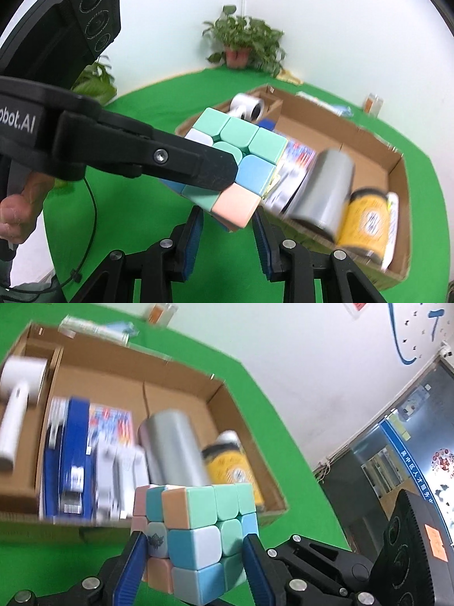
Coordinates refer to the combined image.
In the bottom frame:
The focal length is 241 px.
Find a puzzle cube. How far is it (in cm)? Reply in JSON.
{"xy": [198, 535], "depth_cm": 10.4}
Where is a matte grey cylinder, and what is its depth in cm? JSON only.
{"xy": [172, 446], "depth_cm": 31.4}
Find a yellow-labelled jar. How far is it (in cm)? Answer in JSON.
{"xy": [231, 466], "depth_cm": 34.2}
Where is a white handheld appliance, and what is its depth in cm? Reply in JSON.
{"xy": [14, 407], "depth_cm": 20.9}
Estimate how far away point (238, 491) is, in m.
0.127
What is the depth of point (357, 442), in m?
2.117
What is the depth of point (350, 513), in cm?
214.2
